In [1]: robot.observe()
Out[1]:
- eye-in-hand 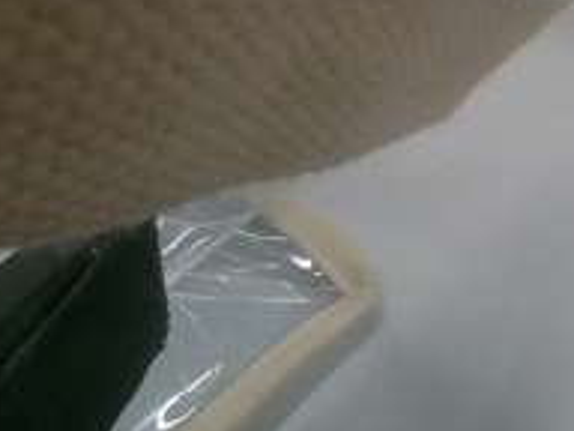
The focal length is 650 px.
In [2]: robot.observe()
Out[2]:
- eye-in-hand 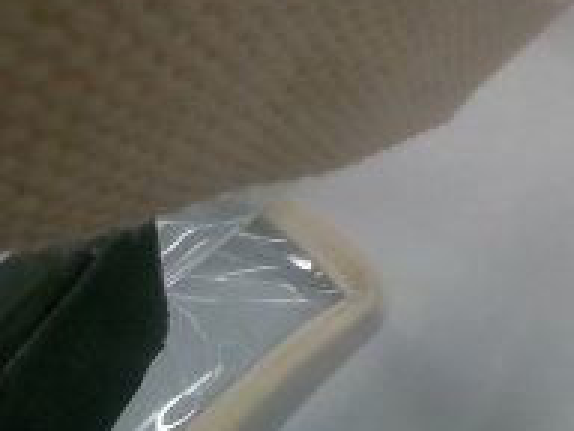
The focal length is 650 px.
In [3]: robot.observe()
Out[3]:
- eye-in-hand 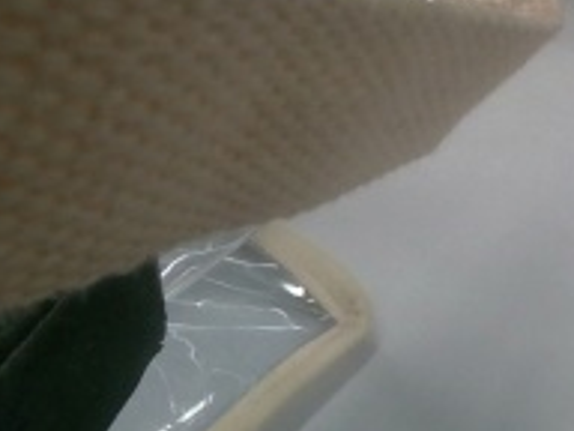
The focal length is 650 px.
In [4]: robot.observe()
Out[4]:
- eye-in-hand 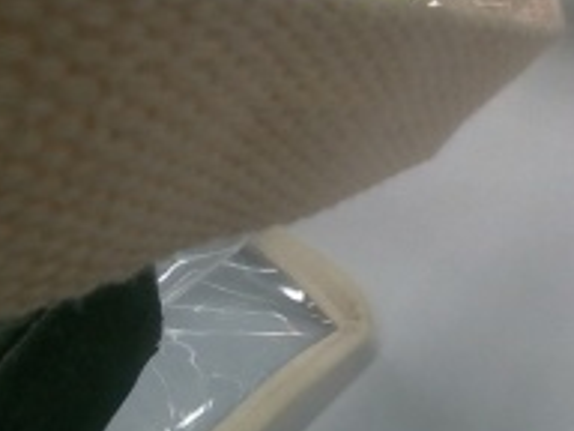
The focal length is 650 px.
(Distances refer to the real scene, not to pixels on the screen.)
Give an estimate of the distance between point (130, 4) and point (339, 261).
Roughly 16.2 cm in a straight line.
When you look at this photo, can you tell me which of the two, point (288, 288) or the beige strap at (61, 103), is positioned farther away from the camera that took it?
The more distant is point (288, 288).
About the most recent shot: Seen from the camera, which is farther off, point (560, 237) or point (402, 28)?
That's point (560, 237).
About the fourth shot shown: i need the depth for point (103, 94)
Approximately 3.6 cm.
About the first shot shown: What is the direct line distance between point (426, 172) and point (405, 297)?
5.3 cm
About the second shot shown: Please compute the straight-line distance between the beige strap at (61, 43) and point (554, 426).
roughly 15.3 cm
